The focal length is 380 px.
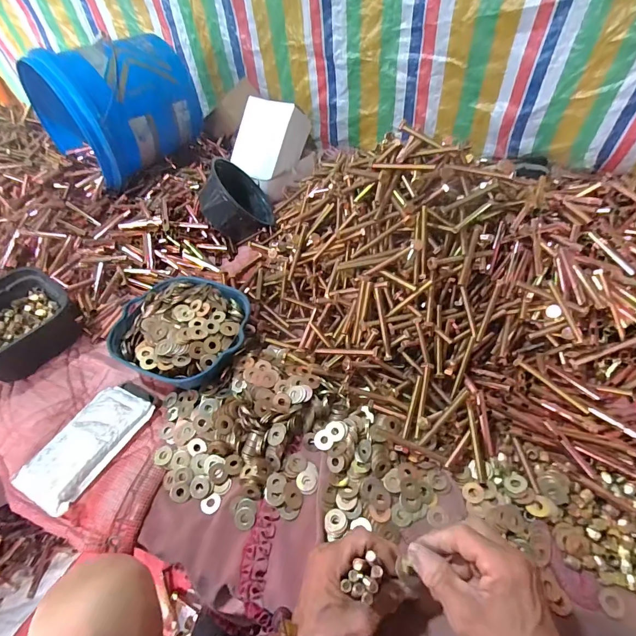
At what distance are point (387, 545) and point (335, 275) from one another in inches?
14.98

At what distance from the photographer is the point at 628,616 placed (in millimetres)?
370

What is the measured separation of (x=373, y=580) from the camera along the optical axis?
322 millimetres

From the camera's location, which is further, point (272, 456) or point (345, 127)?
point (345, 127)

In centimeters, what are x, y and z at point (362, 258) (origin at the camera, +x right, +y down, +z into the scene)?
(7.0, -9.1, 58.8)

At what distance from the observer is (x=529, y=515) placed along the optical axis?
0.425 metres

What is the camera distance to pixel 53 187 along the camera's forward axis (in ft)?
2.699

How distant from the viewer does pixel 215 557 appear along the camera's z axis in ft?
1.403

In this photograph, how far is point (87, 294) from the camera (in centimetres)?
68.1

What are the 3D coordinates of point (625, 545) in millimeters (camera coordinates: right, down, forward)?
(326, 241, 399)

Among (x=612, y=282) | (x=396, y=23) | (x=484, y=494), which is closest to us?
(x=484, y=494)

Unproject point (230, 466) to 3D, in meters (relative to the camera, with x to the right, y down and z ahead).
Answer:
(-0.113, 0.192, 0.486)

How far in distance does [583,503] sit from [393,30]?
0.933 metres

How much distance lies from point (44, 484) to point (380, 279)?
0.511 metres

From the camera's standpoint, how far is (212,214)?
749mm

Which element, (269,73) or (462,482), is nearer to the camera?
(462,482)

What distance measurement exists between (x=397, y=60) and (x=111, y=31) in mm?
811

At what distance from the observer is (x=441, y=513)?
0.438 meters

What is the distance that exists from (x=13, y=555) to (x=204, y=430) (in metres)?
0.699

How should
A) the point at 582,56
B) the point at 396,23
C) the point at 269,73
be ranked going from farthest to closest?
the point at 269,73, the point at 396,23, the point at 582,56

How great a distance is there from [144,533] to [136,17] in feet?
4.069

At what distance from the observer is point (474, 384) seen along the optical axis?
0.523 meters

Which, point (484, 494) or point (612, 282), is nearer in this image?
point (484, 494)
